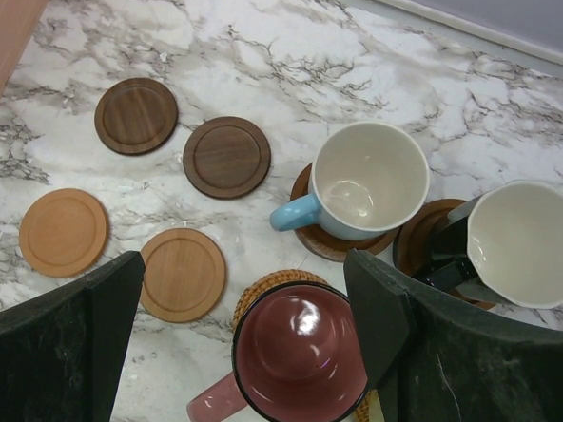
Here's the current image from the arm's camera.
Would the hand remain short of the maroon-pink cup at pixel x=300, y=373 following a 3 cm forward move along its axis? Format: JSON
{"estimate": false}
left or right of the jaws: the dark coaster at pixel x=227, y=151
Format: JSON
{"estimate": "left"}
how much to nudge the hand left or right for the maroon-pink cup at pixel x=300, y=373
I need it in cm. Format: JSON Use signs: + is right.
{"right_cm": 4.2}
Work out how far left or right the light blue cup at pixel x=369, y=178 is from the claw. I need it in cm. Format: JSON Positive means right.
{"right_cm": 10.9}
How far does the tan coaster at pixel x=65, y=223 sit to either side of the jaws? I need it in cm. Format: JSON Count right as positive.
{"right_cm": -18.7}
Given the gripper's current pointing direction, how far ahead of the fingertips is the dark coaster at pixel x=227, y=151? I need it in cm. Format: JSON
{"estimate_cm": 21.1}
